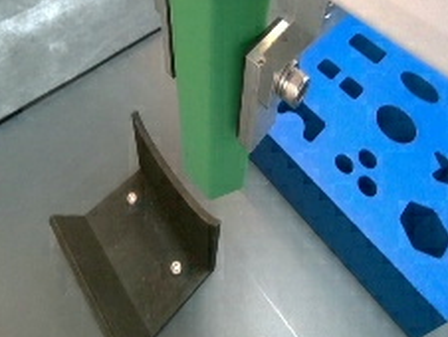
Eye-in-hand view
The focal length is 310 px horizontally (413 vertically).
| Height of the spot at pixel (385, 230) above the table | 49 mm |
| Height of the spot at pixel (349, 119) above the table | 50 mm |
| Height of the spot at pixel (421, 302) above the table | 43 mm |
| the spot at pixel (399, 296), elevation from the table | 28 mm |
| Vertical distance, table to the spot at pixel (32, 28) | 49 mm |
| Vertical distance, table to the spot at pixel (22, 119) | 0 mm |
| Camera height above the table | 297 mm |
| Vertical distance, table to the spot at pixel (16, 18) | 59 mm |
